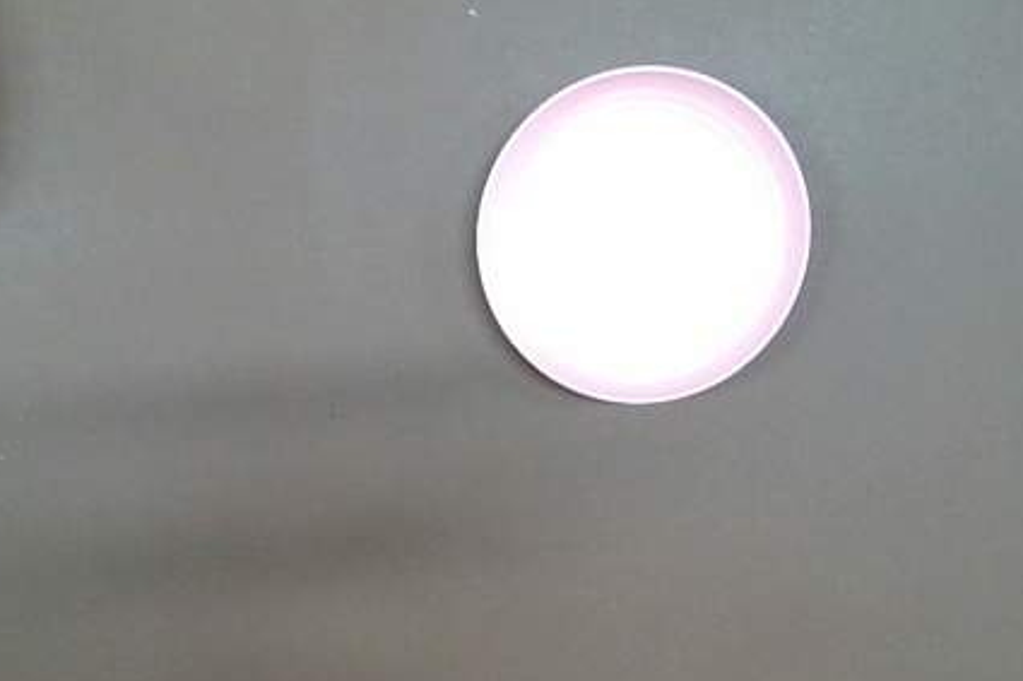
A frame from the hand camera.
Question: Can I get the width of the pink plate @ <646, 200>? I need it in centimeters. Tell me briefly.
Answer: 19.7 centimeters wide.

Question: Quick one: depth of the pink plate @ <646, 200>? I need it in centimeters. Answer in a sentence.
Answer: That's 56.0 centimeters.

